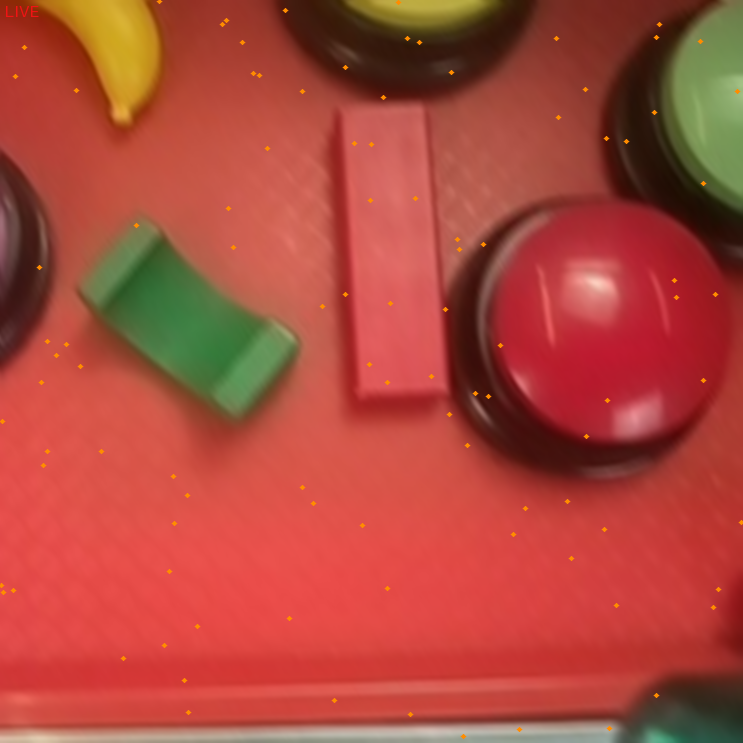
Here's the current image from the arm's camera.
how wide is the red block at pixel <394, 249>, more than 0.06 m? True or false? False
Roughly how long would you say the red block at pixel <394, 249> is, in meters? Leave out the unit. 0.090
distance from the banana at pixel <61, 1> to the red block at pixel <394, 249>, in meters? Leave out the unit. 0.133
